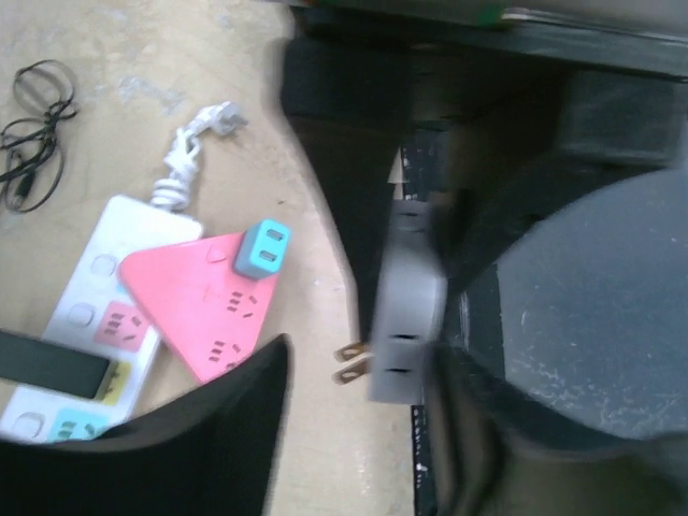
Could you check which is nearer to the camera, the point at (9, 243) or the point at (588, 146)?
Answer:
point at (588, 146)
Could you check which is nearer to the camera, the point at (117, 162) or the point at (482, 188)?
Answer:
point at (482, 188)
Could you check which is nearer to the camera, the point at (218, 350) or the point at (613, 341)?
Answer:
point at (218, 350)
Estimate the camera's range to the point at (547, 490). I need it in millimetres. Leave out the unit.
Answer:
49
